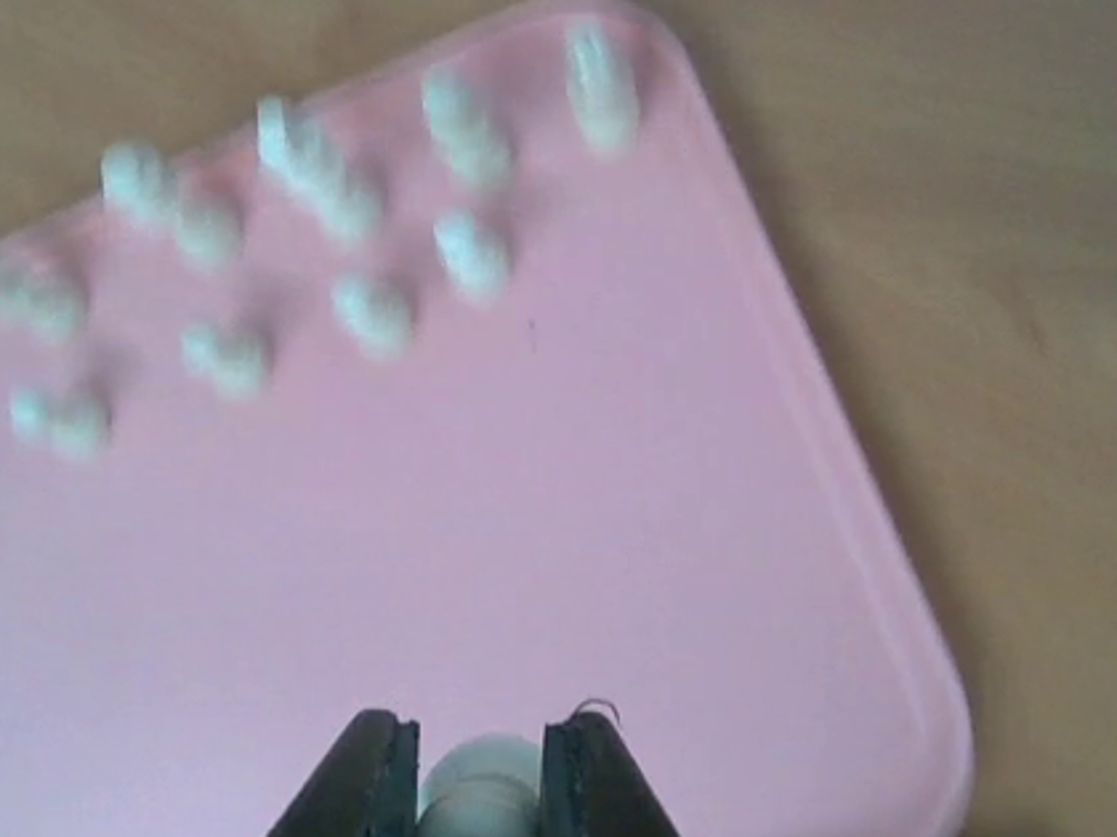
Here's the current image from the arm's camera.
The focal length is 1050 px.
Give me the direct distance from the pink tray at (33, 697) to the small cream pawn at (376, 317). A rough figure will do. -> 14 centimeters
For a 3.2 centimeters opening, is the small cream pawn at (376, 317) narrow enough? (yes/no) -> Yes
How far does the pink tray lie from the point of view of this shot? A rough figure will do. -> 28 centimeters
